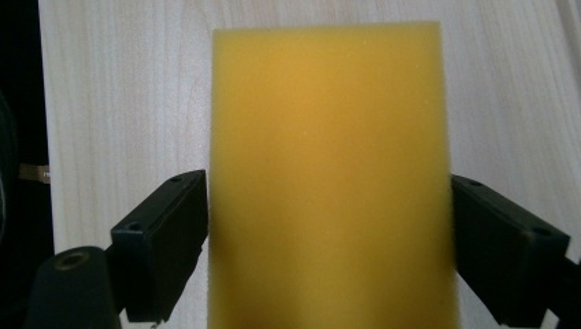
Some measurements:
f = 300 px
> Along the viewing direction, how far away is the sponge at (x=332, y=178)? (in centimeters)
About 7.4 cm.
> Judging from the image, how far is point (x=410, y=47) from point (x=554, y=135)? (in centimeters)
About 8.3 cm.
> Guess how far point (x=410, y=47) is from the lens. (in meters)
About 0.077 m.
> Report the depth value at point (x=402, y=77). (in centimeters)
About 7.6 cm.
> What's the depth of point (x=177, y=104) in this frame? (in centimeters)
About 12.6 cm.
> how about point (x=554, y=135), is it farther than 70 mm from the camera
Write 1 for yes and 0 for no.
1
